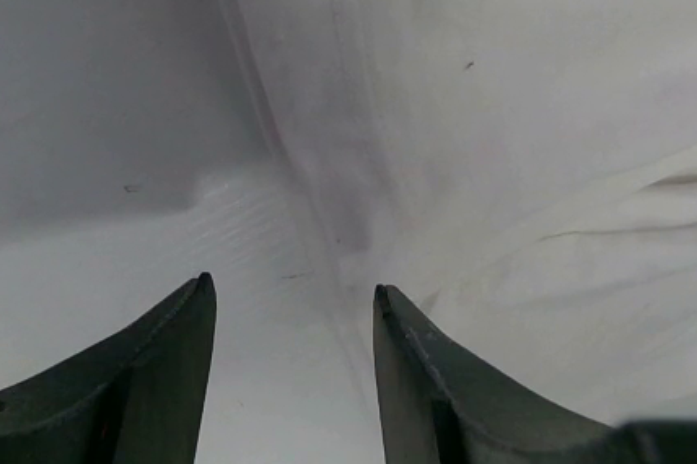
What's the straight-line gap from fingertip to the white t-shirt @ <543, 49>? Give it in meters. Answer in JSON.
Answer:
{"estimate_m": 0.092}
